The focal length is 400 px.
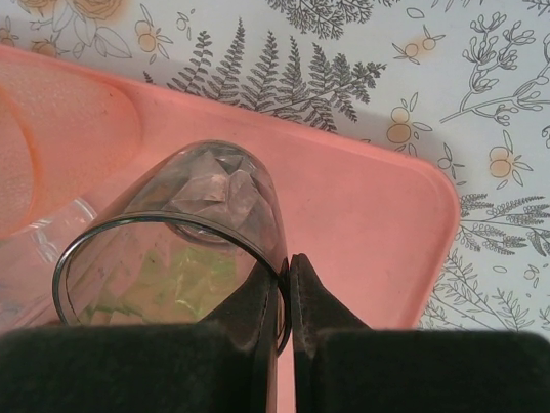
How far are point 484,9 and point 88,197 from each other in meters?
0.264

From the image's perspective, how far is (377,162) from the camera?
22.6cm

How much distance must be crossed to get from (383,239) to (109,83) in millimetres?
191

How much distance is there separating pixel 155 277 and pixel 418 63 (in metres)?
0.167

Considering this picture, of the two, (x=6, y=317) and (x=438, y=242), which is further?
(x=6, y=317)

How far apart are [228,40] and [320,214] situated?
0.371ft

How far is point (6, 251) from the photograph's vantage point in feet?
1.036

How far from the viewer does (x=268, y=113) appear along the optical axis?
0.235m

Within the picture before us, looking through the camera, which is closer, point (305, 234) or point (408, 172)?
point (408, 172)

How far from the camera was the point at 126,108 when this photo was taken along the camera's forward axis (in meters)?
0.240

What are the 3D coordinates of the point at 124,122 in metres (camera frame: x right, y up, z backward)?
(-0.087, 0.048, -0.236)

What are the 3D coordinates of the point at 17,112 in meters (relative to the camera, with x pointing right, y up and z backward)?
(-0.100, 0.037, -0.160)

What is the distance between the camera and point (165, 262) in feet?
0.545

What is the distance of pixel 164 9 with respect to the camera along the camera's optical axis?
0.231m

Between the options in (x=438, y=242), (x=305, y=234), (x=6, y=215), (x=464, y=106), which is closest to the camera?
(x=6, y=215)

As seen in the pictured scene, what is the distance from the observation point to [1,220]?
0.175m

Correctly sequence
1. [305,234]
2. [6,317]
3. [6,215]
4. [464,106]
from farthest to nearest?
[6,317] > [305,234] > [464,106] > [6,215]

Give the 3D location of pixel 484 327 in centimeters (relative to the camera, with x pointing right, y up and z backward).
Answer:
(13.2, -7.6, -24.5)

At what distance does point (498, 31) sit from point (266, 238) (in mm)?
162

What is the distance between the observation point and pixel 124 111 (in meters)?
0.237

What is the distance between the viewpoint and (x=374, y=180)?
0.229 meters

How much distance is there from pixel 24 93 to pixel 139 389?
0.175 metres
